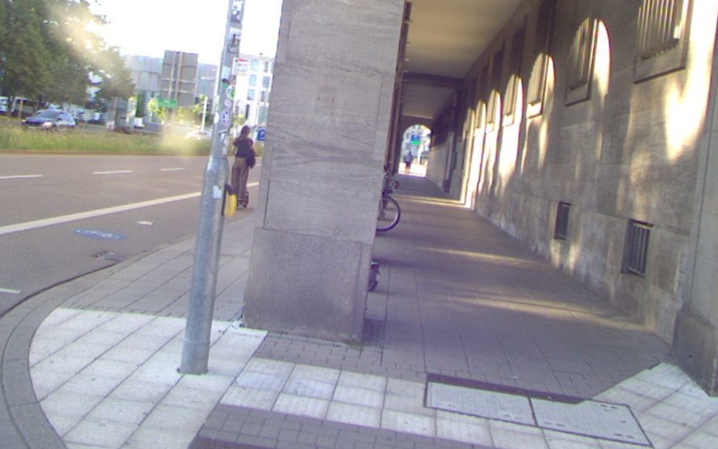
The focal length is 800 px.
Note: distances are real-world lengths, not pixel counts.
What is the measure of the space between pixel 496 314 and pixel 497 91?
16.0m

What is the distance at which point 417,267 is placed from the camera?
33.7 feet

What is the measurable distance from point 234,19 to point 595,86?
7403 millimetres

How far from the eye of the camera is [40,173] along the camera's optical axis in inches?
697

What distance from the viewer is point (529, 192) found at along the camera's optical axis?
1529cm

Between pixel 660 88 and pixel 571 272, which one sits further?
pixel 571 272

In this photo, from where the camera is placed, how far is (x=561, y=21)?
13910mm

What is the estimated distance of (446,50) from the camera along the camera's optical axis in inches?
1120

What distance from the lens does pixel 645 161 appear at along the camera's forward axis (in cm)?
848

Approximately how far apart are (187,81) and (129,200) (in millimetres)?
27997

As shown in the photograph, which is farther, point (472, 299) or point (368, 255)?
point (472, 299)

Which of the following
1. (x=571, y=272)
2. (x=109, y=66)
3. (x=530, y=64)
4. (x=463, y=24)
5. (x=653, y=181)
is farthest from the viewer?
(x=109, y=66)

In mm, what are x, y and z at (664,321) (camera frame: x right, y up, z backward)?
(2633, -780, -7404)

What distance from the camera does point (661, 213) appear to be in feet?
25.6

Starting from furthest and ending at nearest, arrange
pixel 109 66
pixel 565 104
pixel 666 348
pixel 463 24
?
pixel 109 66 → pixel 463 24 → pixel 565 104 → pixel 666 348

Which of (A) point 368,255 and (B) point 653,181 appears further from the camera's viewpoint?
(B) point 653,181

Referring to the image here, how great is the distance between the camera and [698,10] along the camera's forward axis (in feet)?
24.1

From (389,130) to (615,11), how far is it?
18.7ft

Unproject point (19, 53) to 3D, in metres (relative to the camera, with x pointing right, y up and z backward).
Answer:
(-29.98, 14.47, -67.17)

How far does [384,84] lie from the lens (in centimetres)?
587

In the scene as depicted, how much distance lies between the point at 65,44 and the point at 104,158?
46.4 m

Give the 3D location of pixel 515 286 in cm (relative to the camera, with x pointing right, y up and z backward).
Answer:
(177, -66, -960)

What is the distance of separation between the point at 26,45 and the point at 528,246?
50.6m
